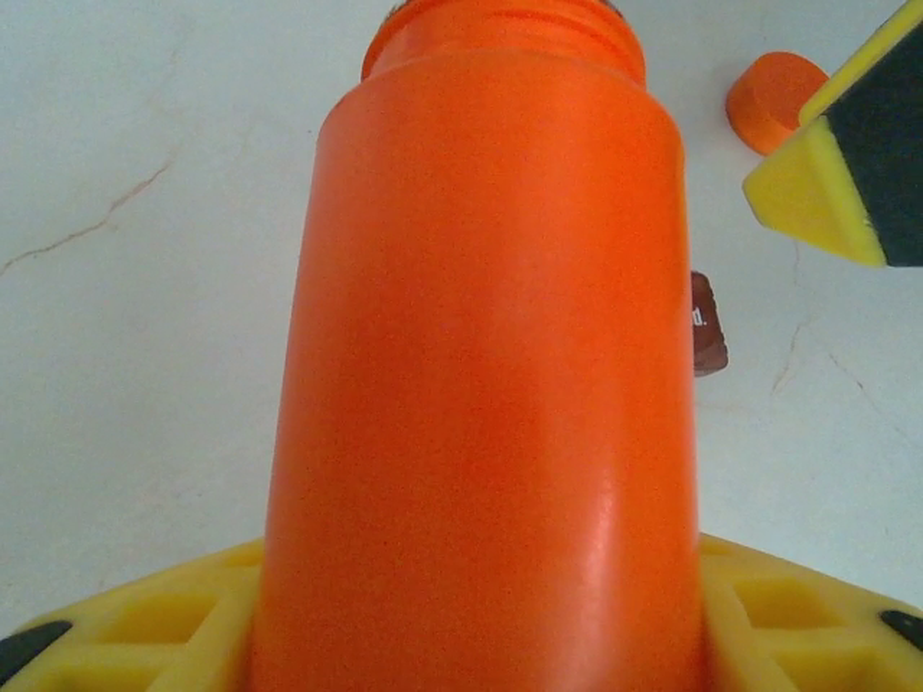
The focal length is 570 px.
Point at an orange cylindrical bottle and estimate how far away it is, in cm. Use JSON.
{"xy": [482, 525], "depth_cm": 5.3}
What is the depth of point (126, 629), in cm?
6.2
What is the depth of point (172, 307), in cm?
19.3
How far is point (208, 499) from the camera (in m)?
0.176
